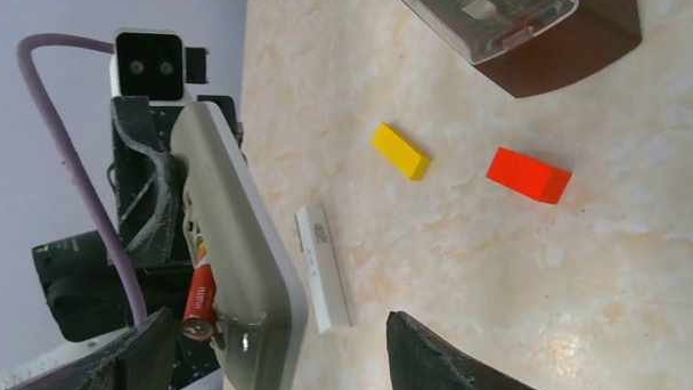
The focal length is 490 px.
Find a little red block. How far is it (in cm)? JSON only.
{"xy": [532, 178], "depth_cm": 35.1}
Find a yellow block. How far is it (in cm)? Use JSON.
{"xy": [401, 153], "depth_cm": 47.8}
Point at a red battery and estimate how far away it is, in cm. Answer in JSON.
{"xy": [201, 315], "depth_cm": 15.3}
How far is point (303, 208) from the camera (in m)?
0.595
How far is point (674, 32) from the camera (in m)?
0.304
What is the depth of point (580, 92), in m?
0.350
